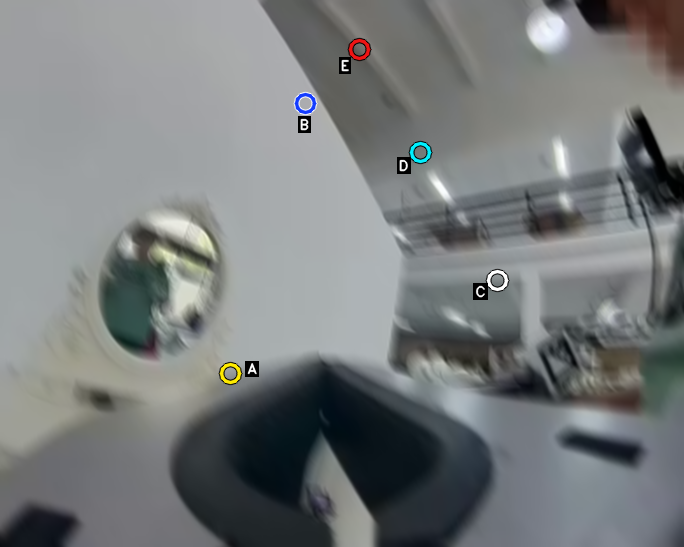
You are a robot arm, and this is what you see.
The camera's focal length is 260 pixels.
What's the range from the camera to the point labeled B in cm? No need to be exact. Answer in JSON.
{"estimate_cm": 153}
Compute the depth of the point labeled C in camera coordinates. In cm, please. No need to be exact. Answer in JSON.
{"estimate_cm": 380}
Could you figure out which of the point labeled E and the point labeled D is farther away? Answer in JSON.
{"estimate": "point labeled D"}
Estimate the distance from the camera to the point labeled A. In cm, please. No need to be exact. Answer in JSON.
{"estimate_cm": 110}
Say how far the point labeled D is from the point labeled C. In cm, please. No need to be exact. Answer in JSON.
{"estimate_cm": 323}
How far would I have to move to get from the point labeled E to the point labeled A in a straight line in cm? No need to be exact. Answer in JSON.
{"estimate_cm": 582}
